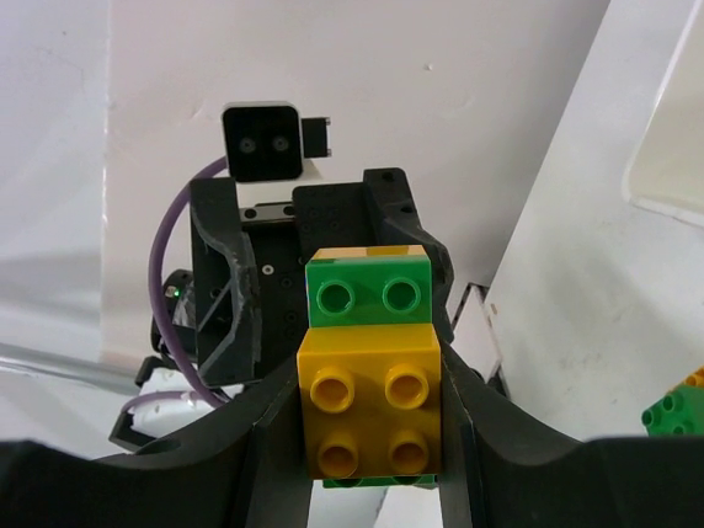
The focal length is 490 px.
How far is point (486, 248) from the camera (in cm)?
72.5
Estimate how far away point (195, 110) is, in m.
0.610
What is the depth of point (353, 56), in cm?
59.2
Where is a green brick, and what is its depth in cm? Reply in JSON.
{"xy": [689, 410], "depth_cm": 22.4}
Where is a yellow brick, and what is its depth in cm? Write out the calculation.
Pixel: (369, 377)
Endpoints: (368, 325), (372, 475)
Size in pixels = sqrt((372 - 368)^2 + (475 - 325)^2) = 150 px
True size: about 3.5 cm
Distance = focal length * true size / size in pixels = 490 * 3.5 / 150 = 11.4 cm
